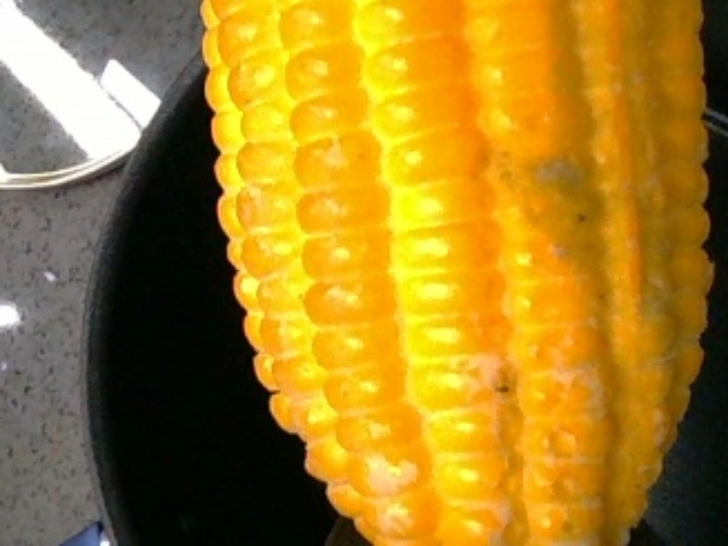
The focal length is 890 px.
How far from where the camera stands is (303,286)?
3.13 inches

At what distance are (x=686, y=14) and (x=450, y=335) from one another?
0.119ft

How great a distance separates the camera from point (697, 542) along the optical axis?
20.9 cm

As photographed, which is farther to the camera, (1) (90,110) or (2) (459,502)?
(1) (90,110)

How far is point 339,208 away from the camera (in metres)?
0.08

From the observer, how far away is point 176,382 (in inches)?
7.98

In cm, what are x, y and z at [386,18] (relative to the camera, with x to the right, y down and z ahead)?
(0.2, -2.1, 7.3)

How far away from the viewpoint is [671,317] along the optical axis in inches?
3.01

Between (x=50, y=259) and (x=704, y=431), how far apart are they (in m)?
0.22

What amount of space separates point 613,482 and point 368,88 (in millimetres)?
40

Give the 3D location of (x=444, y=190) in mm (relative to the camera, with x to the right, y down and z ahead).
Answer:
(7, -7, 73)

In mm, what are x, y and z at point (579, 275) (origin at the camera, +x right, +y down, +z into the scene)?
(18, 0, 72)

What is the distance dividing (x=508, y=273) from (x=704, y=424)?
16.1 centimetres

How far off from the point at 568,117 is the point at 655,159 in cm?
1.0

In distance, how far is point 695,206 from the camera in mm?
80

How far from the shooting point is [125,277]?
190mm

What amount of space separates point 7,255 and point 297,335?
0.26 meters

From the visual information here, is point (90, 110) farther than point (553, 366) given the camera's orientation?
Yes

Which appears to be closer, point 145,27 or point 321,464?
point 321,464

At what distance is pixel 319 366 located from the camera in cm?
7.9

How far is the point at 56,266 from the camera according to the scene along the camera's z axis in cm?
30.3
